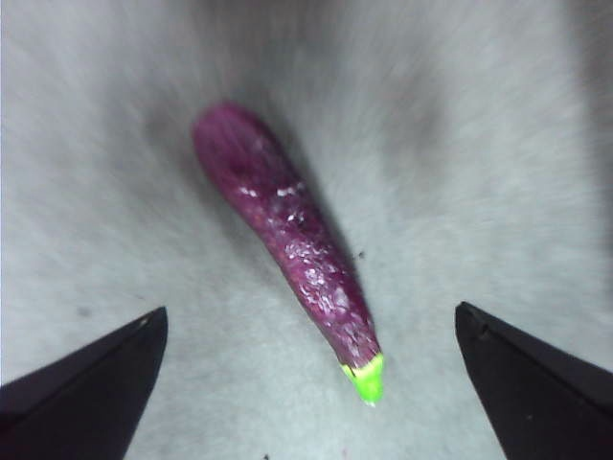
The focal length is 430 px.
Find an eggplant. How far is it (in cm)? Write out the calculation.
Position in the image: (243, 158)
Edges: (208, 109), (383, 359)
Size in pixels = √((383 - 208)² + (359 - 109)²) = 305 px
True size ≈ 14.7 cm
Distance from the camera = focal length × true size / size in pixels = 430 × 14.7 / 305 = 20.7 cm
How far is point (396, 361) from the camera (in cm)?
24.3
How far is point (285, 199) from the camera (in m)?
0.195
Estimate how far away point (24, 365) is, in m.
0.222
